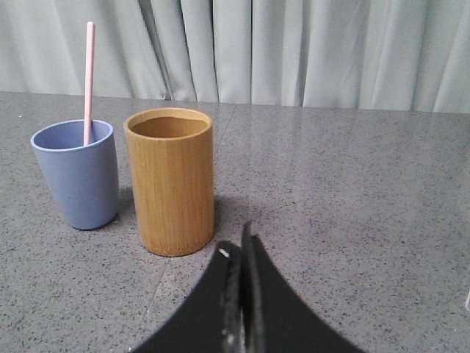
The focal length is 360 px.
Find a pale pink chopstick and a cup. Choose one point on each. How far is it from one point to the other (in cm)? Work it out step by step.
Pale pink chopstick: at (90, 26), depth ≈ 36.2 cm
Cup: at (173, 227), depth ≈ 34.9 cm
Offset across the image ≈ 21.5 cm
Depth offset = 36.2 - 34.9 = 1.3 cm
Total distance = √(offset across the image² + depth offset²) = √(21.5² + 1.3²) = 21.5 cm
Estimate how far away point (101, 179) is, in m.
0.378
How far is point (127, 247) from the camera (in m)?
0.379
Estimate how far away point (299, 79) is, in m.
0.751
